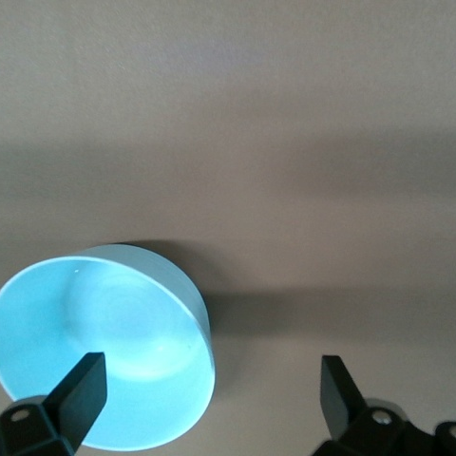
[request] how far forward along the gripper's axis is the light blue bowl seen at x=117, y=299 relative to the finger tips
[reply] About 6.0 centimetres, forward only.
[request] To get the light blue bowl seen at x=117, y=299 straight ahead of the gripper, up or down in its camera view?
[reply] Up, toward the light blue bowl seen at x=117, y=299.
[request] By how much, and which way, is the light blue bowl seen at x=117, y=299 off to the side of the gripper?
[reply] From here, 6.3 centimetres to the left.
